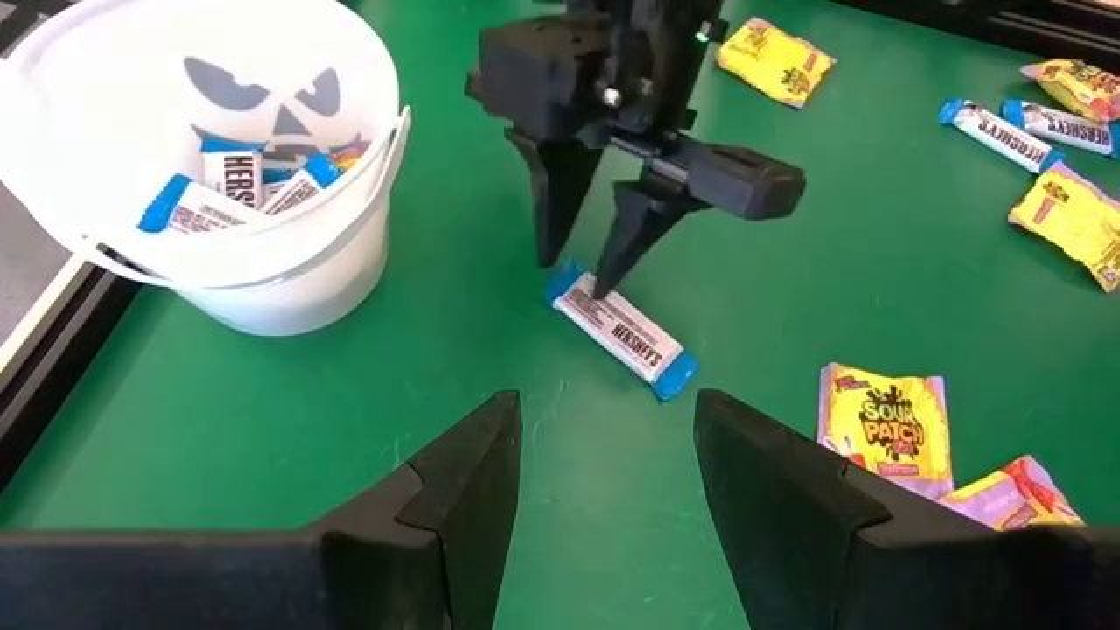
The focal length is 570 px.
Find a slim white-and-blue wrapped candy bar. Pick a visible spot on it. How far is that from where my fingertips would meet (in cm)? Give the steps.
Where the fingertips would meet: pixel (616, 418), depth ≈ 11.0 cm
Slim white-and-blue wrapped candy bar: pixel (622, 333), depth ≈ 31.8 cm
Ahead = object depth - fingertip depth = 31.8 - 11.0 = 20.8 cm
Right of the fingertips ≈ 2.3 cm
Down from the fingertips ≈ -1.1 cm
Total distance = sqrt(ahead^2 + right^2 + down^2) = sqrt(20.8^2 + 2.3^2 + (-1.1)^2) = 21.0 cm
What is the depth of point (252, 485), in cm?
26.8
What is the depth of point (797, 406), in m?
0.320
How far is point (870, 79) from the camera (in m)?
0.455
